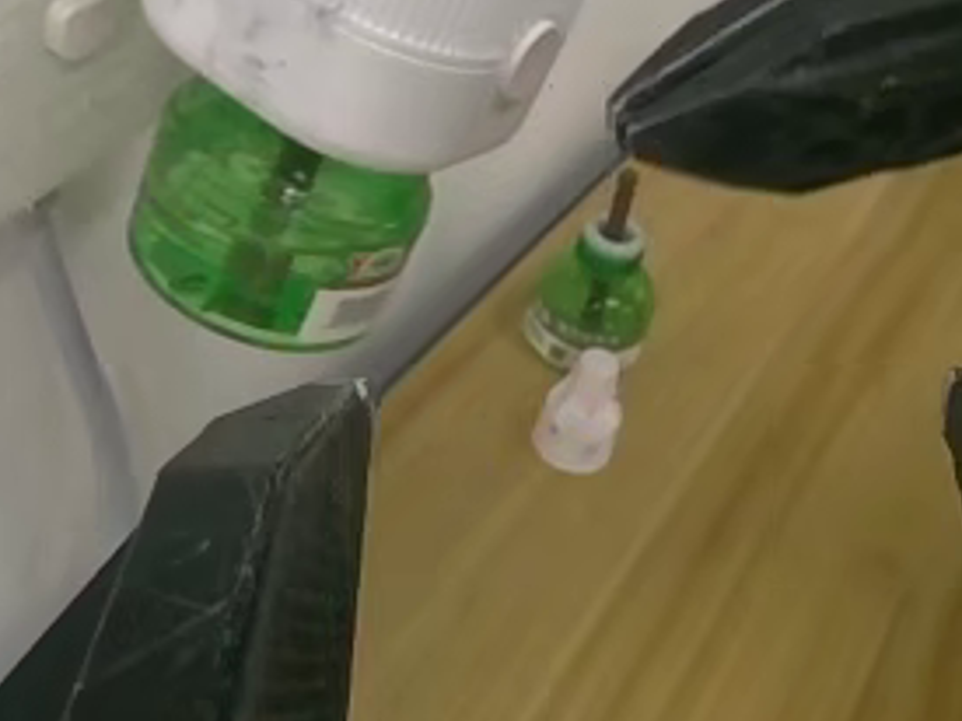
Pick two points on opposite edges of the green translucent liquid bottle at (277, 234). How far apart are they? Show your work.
Real size ≈ 3.8 cm
Opposite edges: (146, 178), (390, 284)
Size in the image = √((390 - 146)² + (284 - 178)²) = 266 px
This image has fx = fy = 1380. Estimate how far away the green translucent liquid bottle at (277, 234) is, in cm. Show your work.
Depth = focal length × real size / size in the image = 1380 × 3.8 / 266 = 19.7 cm
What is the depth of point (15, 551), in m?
0.314
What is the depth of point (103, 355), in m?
0.309
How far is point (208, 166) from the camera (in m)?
0.194
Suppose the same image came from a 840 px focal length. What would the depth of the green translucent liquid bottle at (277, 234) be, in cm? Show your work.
Depth = focal length × real size / size in the image = 840 × 3.8 / 266 = 12.0 cm
